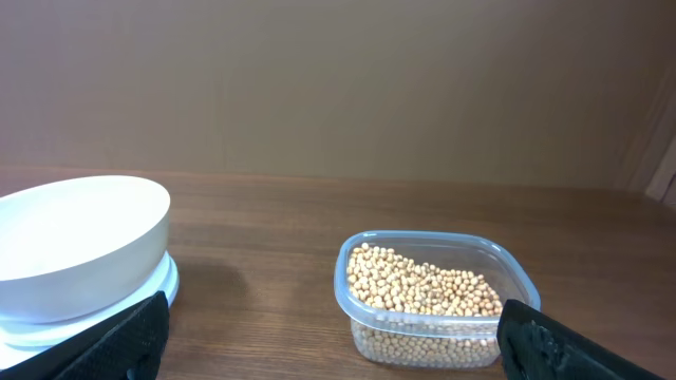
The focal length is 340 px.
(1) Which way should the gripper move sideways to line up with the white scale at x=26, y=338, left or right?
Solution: left
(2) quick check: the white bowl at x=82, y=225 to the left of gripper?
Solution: yes
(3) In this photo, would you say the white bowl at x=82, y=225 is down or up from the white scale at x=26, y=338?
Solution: up
